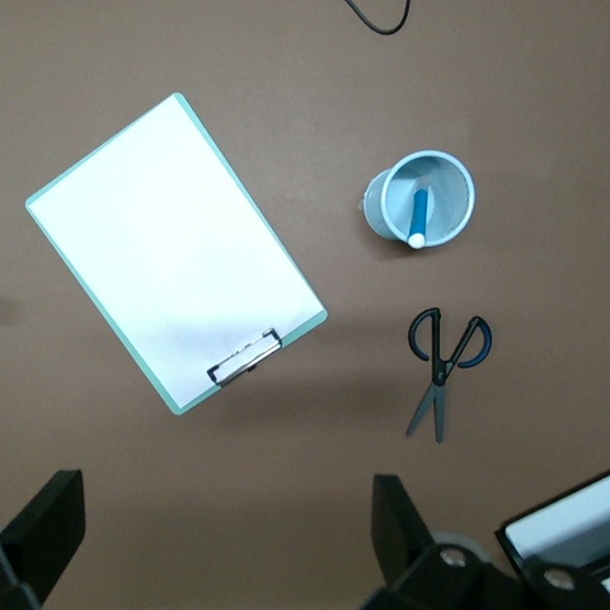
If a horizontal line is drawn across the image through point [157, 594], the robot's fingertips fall above it.
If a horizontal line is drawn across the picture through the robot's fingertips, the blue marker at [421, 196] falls above it.
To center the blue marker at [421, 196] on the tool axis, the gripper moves 0.18 metres right and 0.13 metres up.
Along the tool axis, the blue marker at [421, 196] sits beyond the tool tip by 0.36 metres.
